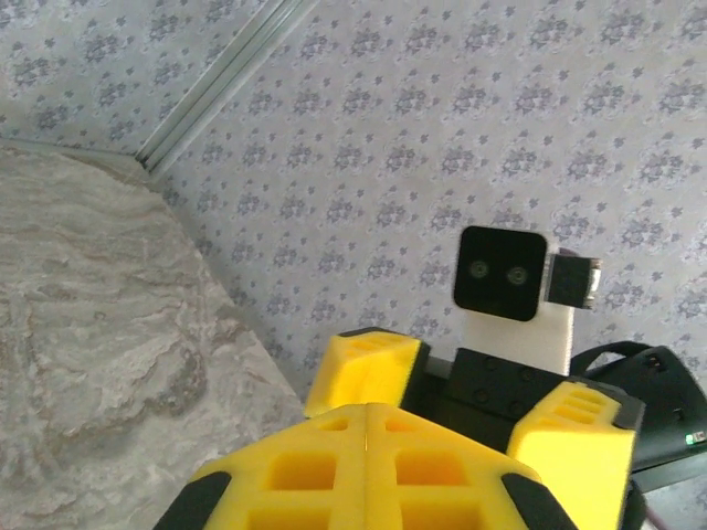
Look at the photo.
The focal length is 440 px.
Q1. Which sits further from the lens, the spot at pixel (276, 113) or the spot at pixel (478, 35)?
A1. spot at pixel (276, 113)

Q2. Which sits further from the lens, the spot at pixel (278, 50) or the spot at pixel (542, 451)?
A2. spot at pixel (278, 50)

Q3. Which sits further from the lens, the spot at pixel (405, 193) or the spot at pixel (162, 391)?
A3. spot at pixel (405, 193)

